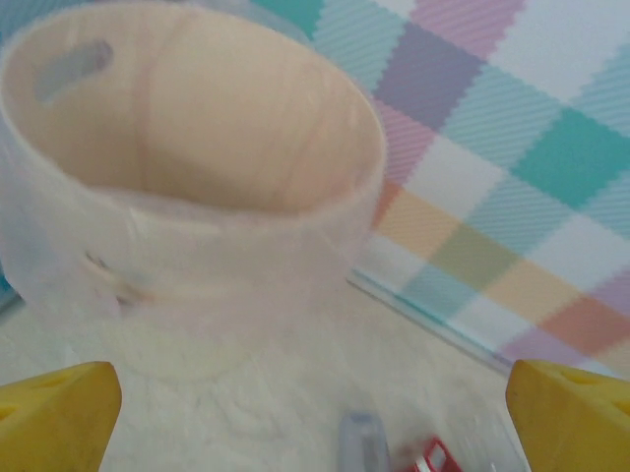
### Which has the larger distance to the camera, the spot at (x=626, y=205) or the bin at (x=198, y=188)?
bin at (x=198, y=188)

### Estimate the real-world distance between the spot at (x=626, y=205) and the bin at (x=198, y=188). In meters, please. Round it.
0.48

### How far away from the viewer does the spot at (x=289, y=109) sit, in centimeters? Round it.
40

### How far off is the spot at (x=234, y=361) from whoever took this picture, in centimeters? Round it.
43

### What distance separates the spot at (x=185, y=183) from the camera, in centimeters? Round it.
49

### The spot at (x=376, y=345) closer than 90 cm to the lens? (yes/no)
Yes

